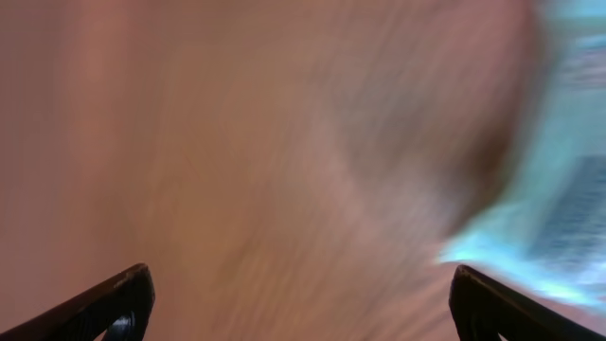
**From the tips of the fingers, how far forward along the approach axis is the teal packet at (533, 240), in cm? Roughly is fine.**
Roughly 5 cm ahead of the tips.

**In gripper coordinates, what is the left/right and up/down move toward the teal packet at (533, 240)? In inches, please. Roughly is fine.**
You'd move 5 in to the right and 1 in down.

